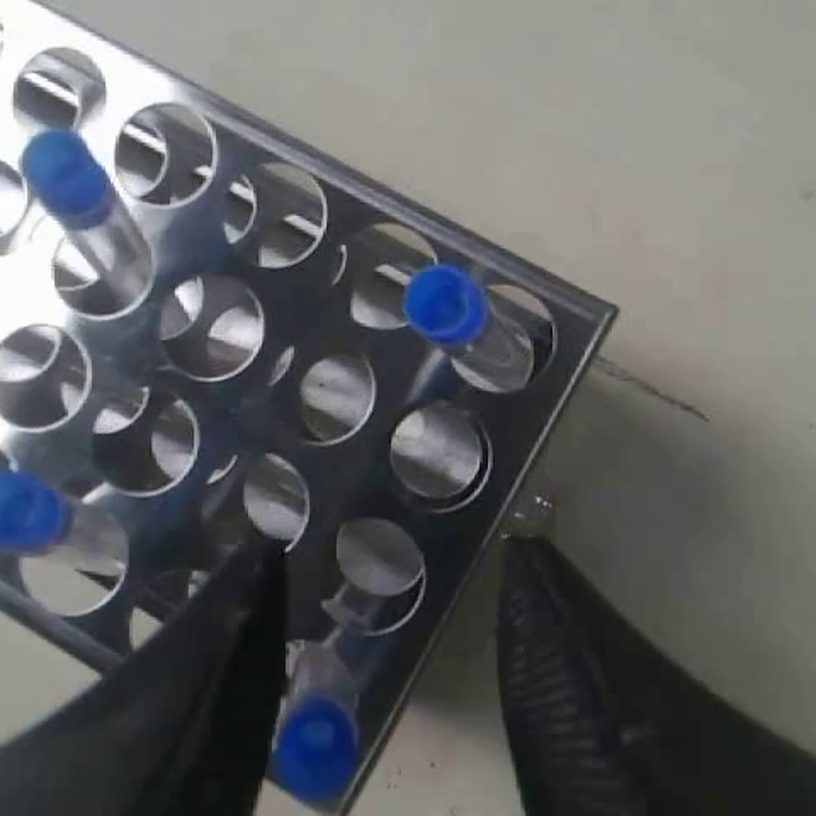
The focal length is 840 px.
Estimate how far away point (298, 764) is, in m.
0.126
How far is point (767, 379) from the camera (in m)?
0.241
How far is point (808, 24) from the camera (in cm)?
25.4
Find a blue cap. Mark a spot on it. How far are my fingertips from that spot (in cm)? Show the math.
Where the fingertips would meet: pixel (395, 594), depth ≈ 12.0 cm
Blue cap: pixel (444, 301), depth ≈ 13.2 cm
Ahead = object depth - fingertip depth = 13.2 - 12.0 = 1.2 cm
Right of the fingertips ≈ 0.8 cm
Down from the fingertips ≈ -4.3 cm
Total distance = √(ahead² + right² + down²) = √(1.2² + 0.8² + (-4.3)²) = 4.5 cm
